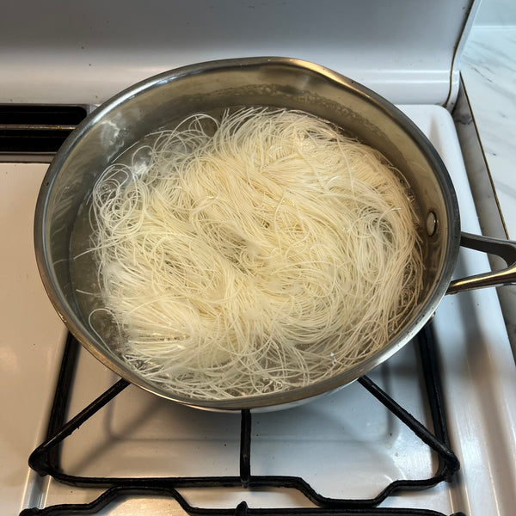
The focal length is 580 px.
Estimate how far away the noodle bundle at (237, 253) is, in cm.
35.5
